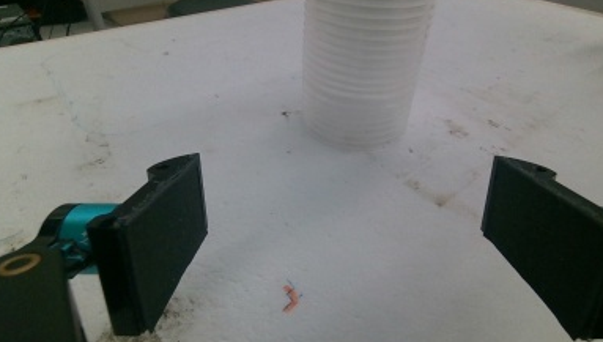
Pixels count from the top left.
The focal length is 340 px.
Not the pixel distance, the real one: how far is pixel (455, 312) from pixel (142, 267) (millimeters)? 116
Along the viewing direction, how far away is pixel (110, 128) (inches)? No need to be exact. 9
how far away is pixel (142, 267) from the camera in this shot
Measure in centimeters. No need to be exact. 7
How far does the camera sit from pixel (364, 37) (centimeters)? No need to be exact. 17
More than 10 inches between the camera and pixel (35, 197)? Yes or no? no
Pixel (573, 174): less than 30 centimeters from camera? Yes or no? yes
